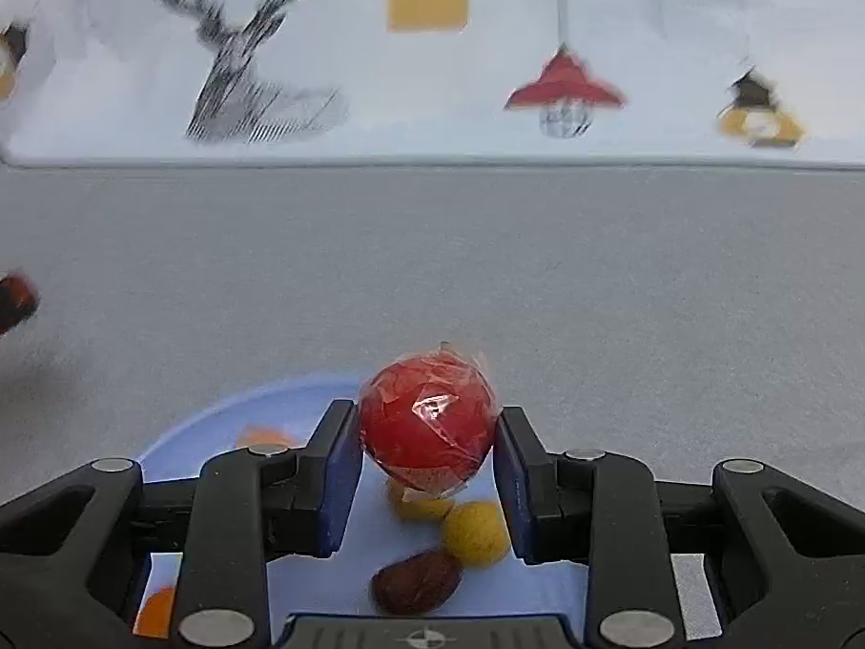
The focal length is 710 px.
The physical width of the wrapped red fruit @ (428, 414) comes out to 0.03 m.
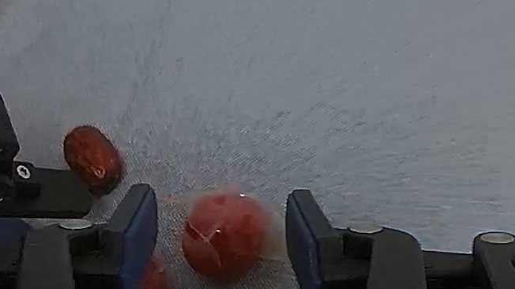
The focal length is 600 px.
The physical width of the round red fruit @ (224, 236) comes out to 0.03 m.
